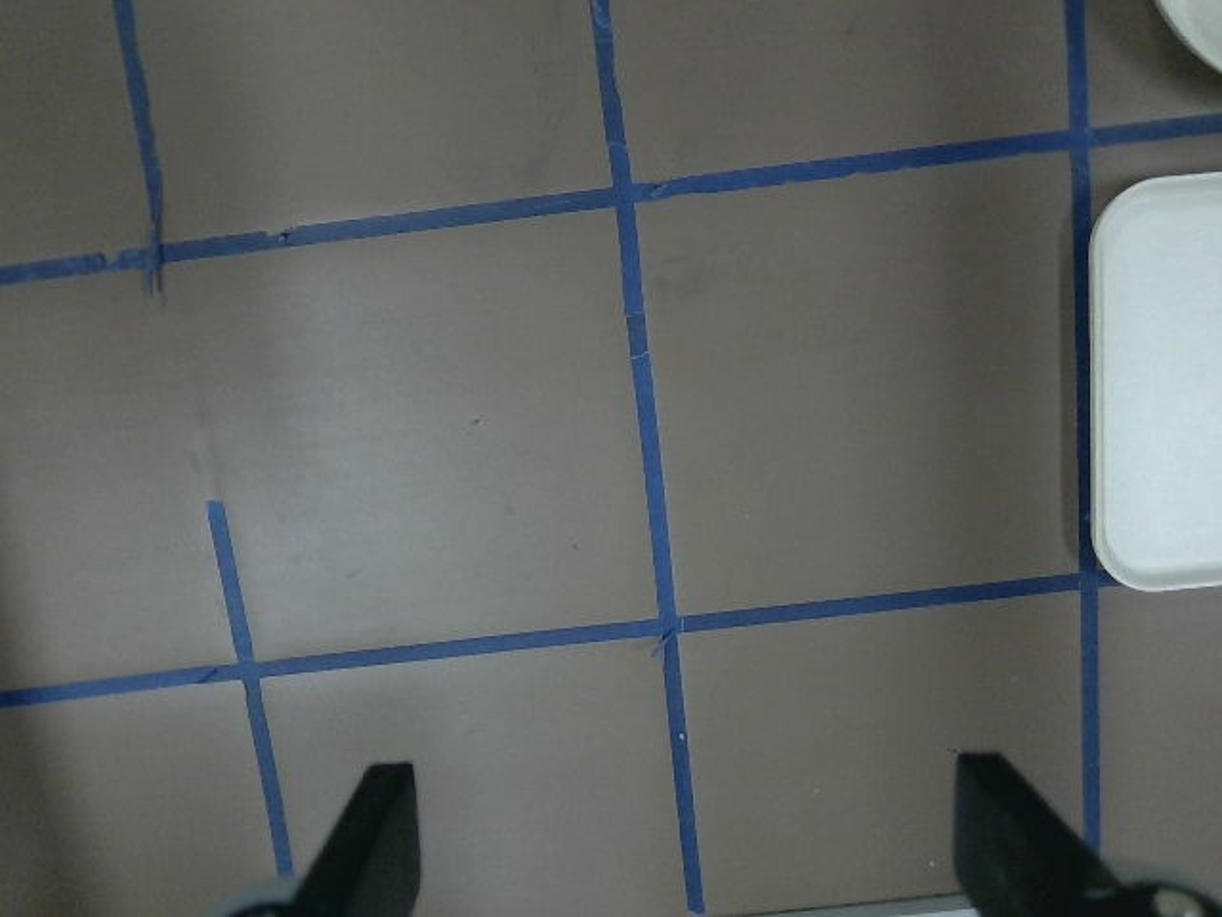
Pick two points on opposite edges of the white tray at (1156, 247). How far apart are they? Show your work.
Real span ≈ 22.5 cm
Edge pixels: (1156, 180), (1156, 589)
Span in the image = 589 − 180 = 409 px
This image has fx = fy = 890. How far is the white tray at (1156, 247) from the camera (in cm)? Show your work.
Distance = focal length × real span / span in the image = 890 × 22.5 / 409 = 49.0 cm
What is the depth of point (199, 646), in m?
0.52
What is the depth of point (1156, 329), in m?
0.48
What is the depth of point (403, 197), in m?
0.47
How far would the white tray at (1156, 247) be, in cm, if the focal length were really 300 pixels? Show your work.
Distance = focal length × real span / span in the image = 300 × 22.5 / 409 = 16.5 cm
